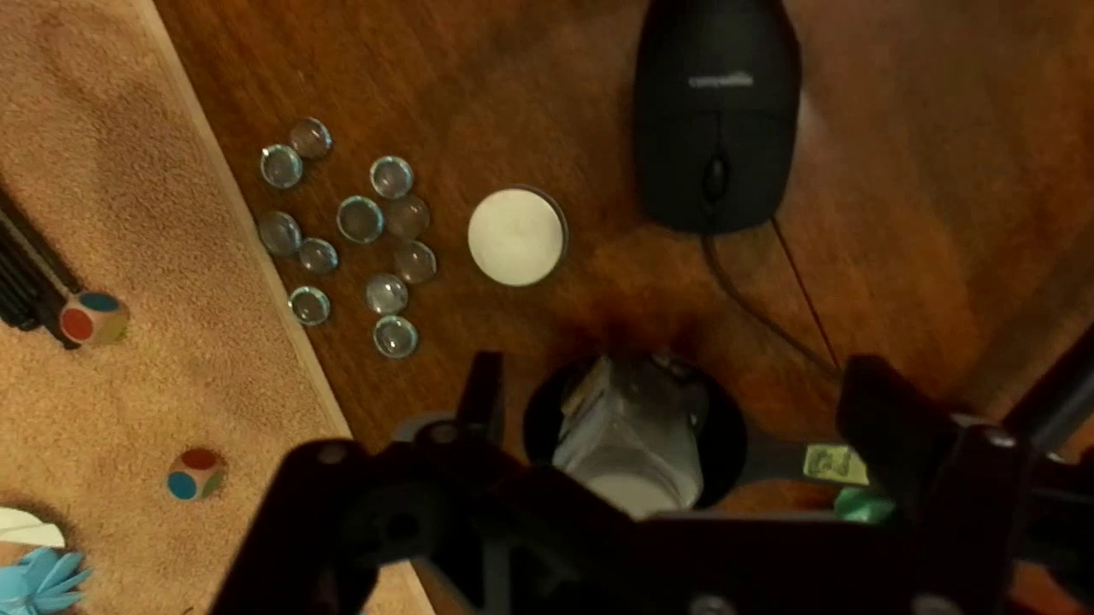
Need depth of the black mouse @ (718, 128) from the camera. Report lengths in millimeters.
230

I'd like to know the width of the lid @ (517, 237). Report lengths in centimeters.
4.5

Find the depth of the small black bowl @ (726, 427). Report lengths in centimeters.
26.8

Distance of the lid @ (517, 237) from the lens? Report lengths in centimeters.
27.9

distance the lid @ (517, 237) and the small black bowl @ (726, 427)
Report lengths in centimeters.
12.3

